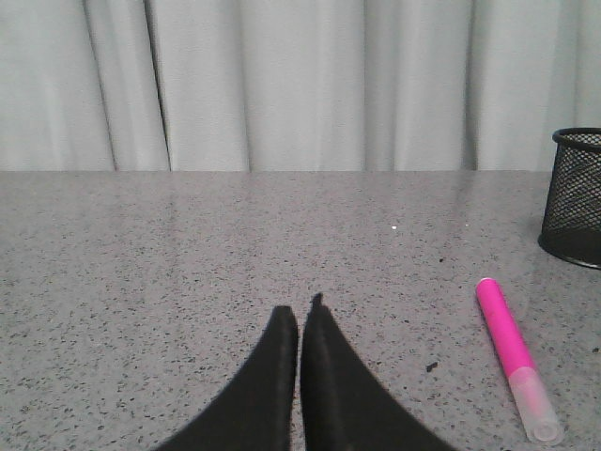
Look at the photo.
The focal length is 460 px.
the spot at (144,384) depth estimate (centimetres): 25
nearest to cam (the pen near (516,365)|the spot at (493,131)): pen near (516,365)
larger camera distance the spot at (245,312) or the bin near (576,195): bin near (576,195)
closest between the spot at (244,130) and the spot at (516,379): spot at (516,379)
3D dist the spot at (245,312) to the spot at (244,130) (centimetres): 37
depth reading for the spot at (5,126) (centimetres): 62
